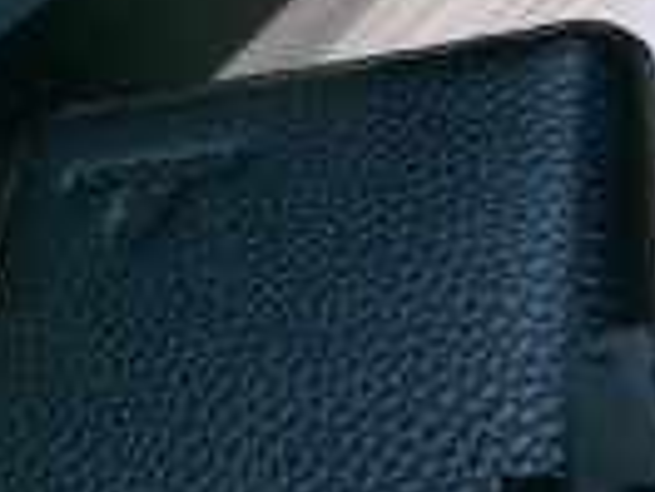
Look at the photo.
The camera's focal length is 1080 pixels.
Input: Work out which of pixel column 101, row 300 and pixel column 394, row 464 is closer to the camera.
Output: pixel column 394, row 464
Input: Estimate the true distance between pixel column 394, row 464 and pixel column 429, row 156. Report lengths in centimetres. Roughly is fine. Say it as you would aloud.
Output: four centimetres
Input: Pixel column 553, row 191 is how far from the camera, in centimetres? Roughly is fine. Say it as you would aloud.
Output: thirteen centimetres
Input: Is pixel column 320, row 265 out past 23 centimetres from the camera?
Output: no
